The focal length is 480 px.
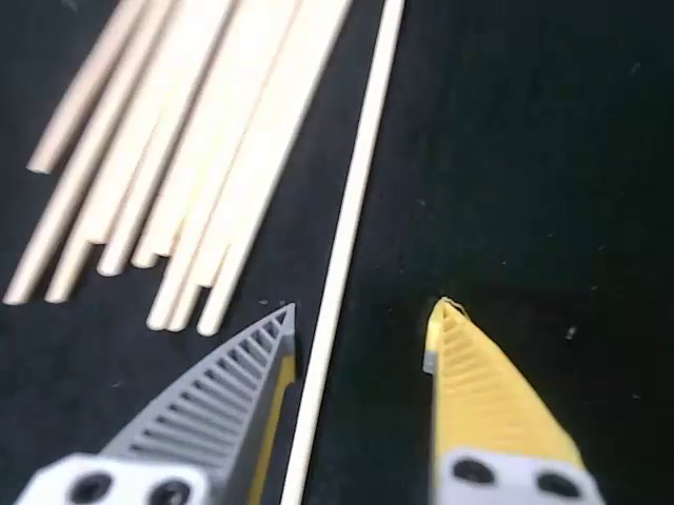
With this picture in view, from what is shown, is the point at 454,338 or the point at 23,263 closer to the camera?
the point at 454,338

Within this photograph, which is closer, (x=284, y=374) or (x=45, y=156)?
(x=284, y=374)

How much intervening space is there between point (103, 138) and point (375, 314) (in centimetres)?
11.0

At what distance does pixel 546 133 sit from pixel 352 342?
88mm

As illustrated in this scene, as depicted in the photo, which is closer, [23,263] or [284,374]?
[284,374]

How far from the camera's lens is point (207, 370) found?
104 mm

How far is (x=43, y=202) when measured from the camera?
16.6 cm

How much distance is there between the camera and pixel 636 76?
0.15 metres

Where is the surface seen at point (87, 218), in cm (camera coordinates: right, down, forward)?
(-8.0, -0.9, 16.2)

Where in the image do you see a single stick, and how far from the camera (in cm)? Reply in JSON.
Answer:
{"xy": [349, 231], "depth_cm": 15.0}

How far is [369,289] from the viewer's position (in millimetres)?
148

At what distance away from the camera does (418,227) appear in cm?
14.9

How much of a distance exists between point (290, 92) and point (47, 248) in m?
0.10

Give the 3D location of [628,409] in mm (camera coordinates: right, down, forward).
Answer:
(85, 46, 135)

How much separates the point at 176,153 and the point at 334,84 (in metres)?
0.06

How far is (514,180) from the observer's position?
14.7cm

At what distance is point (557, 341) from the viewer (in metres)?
0.14

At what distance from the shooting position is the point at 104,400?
15.6 centimetres
